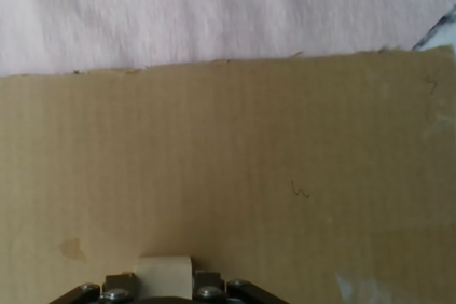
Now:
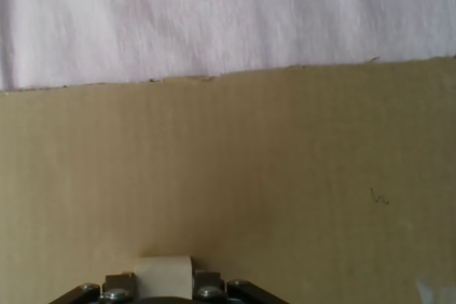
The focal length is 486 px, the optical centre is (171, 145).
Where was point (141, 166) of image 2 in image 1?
[64, 158]
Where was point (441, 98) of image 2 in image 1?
[364, 93]
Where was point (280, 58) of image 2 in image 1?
[206, 52]
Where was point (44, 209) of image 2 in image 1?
out of view
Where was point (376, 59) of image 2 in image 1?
[301, 53]
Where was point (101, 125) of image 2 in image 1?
[24, 117]
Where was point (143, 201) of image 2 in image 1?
[65, 193]
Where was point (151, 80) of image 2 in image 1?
[76, 72]
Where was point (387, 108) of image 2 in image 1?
[310, 102]
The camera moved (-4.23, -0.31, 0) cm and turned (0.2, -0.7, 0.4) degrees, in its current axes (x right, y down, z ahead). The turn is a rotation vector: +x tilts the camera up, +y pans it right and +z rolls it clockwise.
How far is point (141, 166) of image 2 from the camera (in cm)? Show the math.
Match in image 1: (64, 158)
Lens distortion: small
Corrected for the turn = (64, 158) rotated by (-0.2, 0.7, -0.4) degrees = (70, 160)
Parallax in x = 70 − 141 = -71 px
Pixels from centre = 70 − 171 = -101 px
Depth = (focal length × move right − pixels from centre × move ahead) ÷ parallax = (486 × (-4.23) − (-101) × 0) ÷ (-71) = (-2055.78 − 0) ÷ (-71) = -2055.78 ÷ (-71) = 29.0 cm
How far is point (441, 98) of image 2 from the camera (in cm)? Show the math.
Match in image 1: (364, 93)
Lens distortion: small
Corrected for the turn = (364, 93) rotated by (-0.2, 0.7, -0.4) degrees = (370, 93)
Parallax in x = 370 − 441 = -71 px
Pixels from centre = 370 − 171 = 199 px
Depth = (focal length × move right − pixels from centre × move ahead) ÷ parallax = (486 × (-4.23) − 199 × 0) ÷ (-71) = (-2055.78 − 0) ÷ (-71) = -2055.78 ÷ (-71) = 29.0 cm
